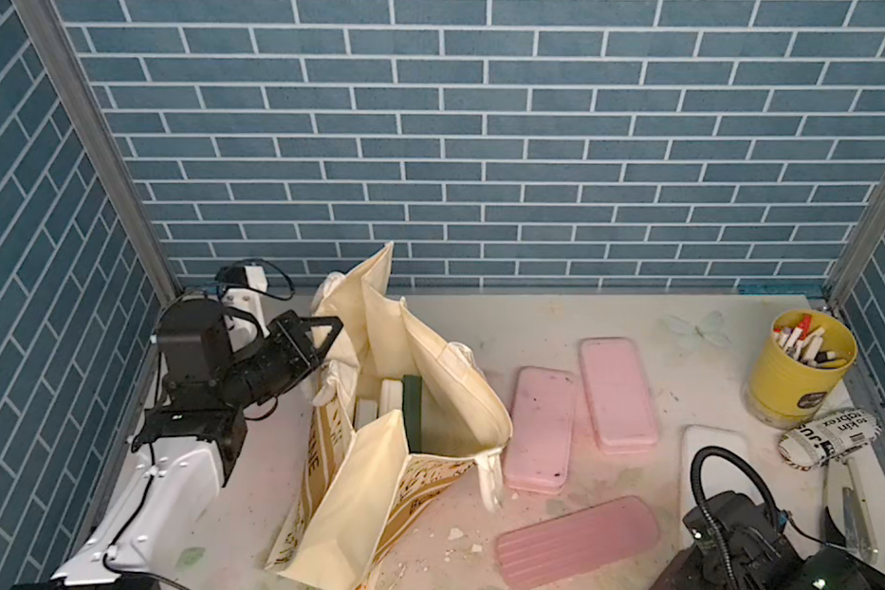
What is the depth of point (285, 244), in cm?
119.2
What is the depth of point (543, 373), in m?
1.105
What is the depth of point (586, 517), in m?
0.958
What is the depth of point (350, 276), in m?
0.839
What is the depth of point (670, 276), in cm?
125.5
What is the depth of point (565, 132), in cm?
103.0
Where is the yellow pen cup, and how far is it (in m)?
(804, 355), 1.015 m
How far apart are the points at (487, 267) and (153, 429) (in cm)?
71.2
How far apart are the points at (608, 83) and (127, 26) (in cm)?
64.2
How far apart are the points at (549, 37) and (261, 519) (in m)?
0.755
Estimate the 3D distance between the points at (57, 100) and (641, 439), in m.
0.937
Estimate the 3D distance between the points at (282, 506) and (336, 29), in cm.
64.3
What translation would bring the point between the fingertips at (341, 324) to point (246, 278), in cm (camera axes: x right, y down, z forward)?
-9.4, -4.9, -6.0
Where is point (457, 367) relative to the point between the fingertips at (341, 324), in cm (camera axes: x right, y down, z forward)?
14.1, 5.1, -2.7
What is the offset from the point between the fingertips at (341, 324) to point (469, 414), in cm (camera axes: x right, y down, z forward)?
15.4, 10.8, -0.5
